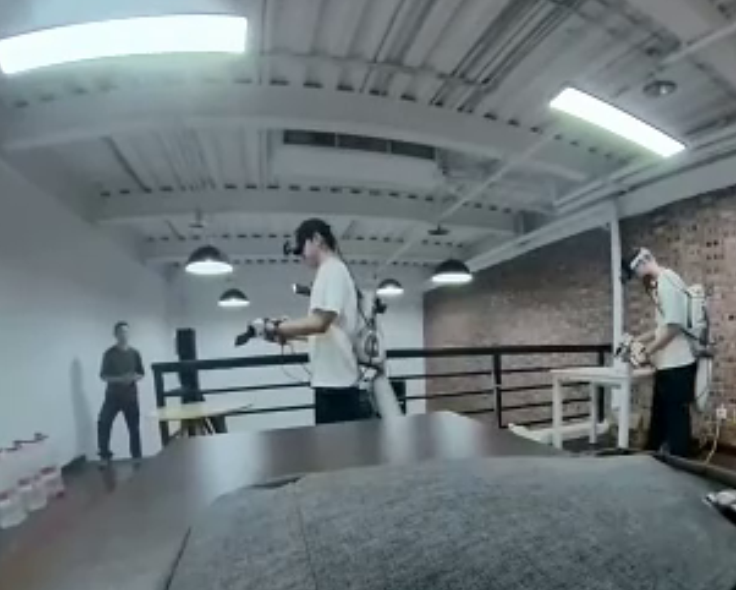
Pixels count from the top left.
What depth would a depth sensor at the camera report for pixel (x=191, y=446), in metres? Approximately 0.82 m.
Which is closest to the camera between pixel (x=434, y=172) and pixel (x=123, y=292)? Pixel (x=434, y=172).
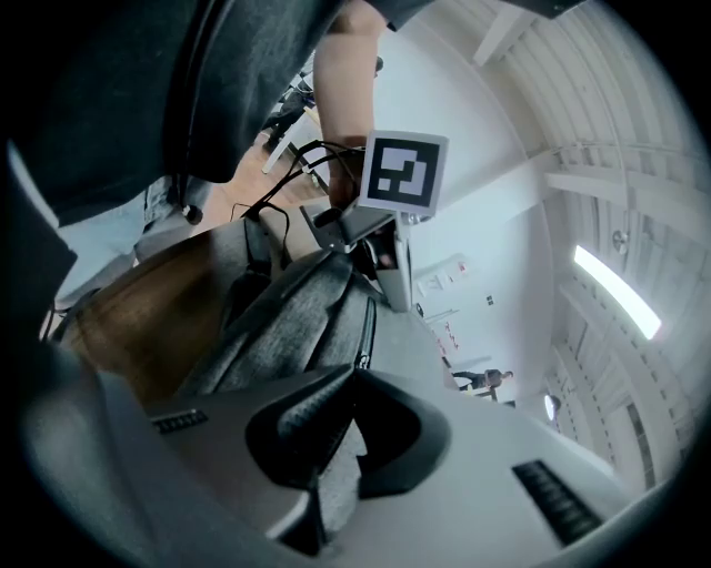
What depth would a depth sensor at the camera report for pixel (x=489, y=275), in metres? Approximately 2.17 m.
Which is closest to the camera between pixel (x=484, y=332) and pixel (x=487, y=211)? Pixel (x=487, y=211).
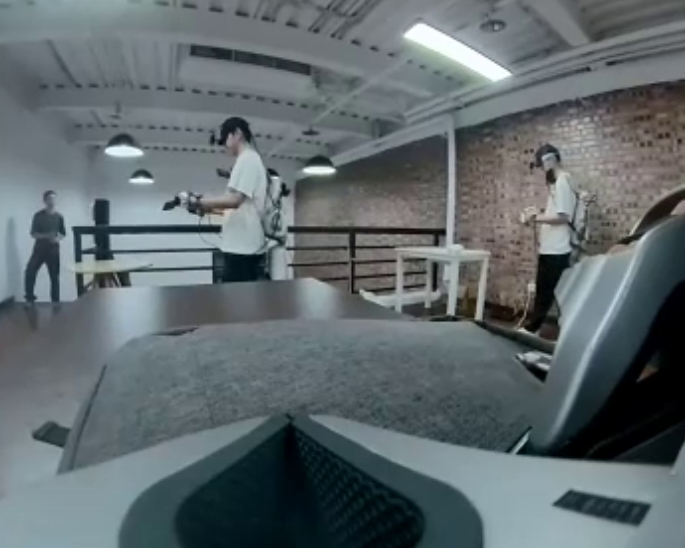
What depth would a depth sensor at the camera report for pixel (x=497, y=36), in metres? Approximately 2.48 m.
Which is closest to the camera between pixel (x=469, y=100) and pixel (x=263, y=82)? Pixel (x=263, y=82).
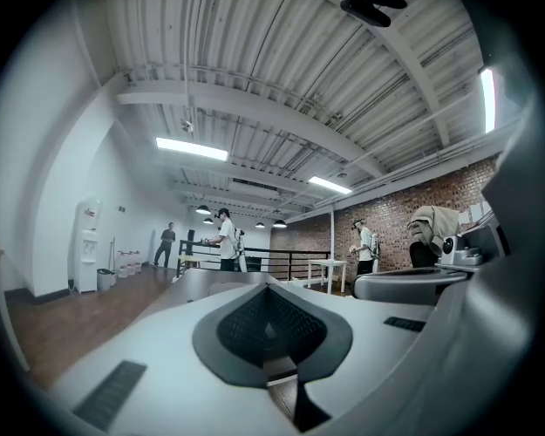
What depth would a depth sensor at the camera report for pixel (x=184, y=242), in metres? Approximately 2.56 m.
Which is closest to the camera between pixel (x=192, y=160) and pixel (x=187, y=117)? Pixel (x=187, y=117).
